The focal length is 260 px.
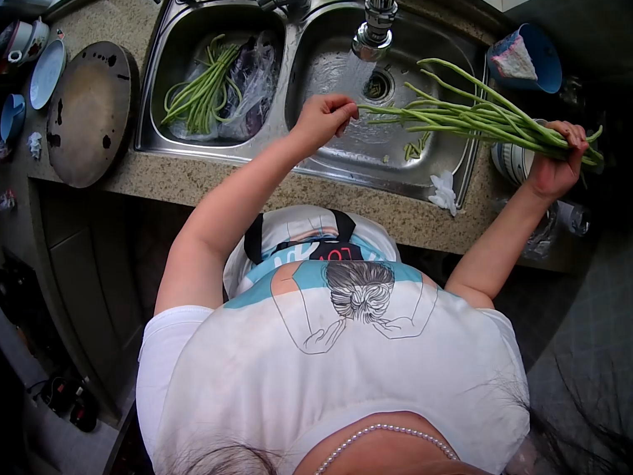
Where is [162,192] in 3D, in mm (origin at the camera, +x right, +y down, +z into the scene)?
(-342, -96, 490)

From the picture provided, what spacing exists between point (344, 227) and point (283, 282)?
0.199 metres

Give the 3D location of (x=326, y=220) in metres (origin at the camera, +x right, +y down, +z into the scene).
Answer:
(0.015, -0.026, 0.394)

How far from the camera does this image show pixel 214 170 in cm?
47.8

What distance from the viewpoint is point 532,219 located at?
0.829 feet

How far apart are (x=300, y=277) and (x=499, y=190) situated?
55.8 cm

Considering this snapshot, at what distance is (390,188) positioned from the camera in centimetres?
53.2

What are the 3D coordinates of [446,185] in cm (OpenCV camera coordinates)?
(29.3, -11.5, 51.9)

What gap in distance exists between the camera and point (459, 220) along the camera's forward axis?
0.531 meters

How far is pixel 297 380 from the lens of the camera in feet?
0.519

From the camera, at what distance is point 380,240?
0.417 metres

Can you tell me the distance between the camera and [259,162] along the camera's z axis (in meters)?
0.312

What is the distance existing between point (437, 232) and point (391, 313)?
40.1 centimetres

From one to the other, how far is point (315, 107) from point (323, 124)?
0.030 metres

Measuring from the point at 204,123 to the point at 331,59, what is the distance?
1.223 ft

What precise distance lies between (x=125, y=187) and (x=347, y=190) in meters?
0.516

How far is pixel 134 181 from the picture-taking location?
47.6 centimetres

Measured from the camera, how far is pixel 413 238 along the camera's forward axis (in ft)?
1.787
